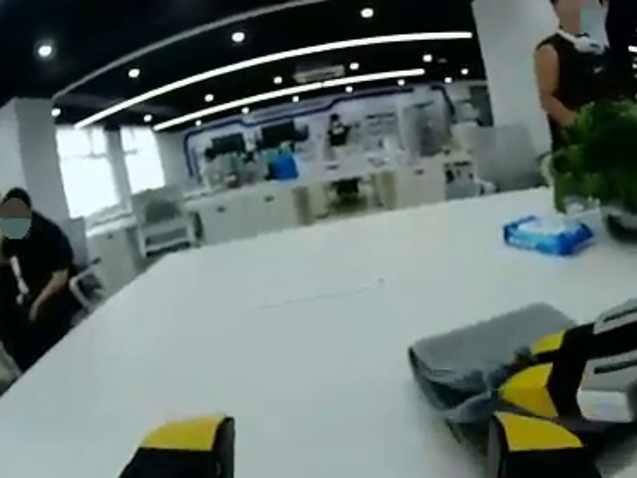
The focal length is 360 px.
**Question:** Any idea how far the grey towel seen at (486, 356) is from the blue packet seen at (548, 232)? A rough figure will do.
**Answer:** 17 inches

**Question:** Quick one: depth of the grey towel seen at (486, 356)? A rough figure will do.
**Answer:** 11 inches

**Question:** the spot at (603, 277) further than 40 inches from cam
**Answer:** No

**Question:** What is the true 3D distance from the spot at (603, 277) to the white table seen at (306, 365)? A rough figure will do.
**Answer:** 19 inches

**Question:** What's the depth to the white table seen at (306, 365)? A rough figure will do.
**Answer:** 17 inches

